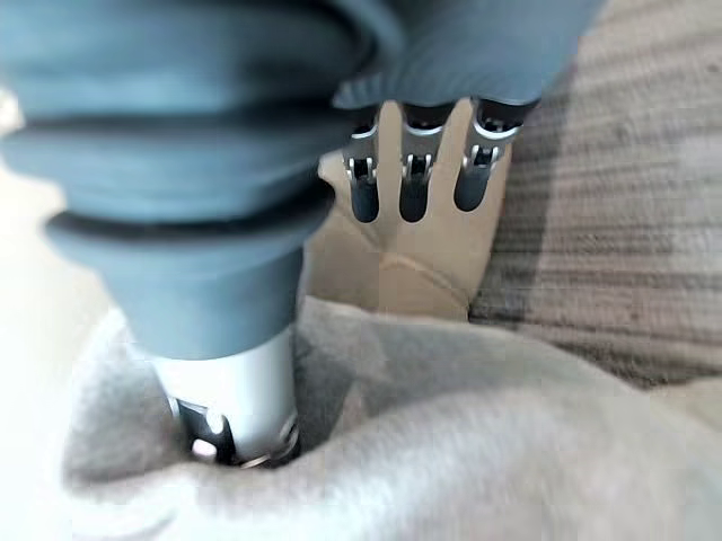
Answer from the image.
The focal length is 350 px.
[INFO] pixel x=285, y=388 observed depth: 3.3 inches
[INFO] pixel x=292, y=17 → pixel x=651, y=44 length: 23.0 inches
[INFO] camera depth of pixel x=311, y=306: 4.9 inches
